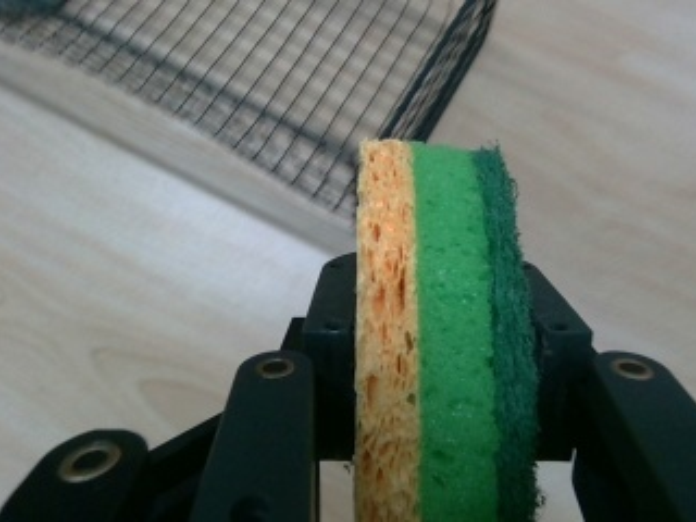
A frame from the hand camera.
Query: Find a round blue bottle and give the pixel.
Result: No round blue bottle in view.
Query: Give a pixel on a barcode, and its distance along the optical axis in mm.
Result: Not in the image.
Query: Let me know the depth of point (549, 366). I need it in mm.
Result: 73
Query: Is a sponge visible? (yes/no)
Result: Yes.
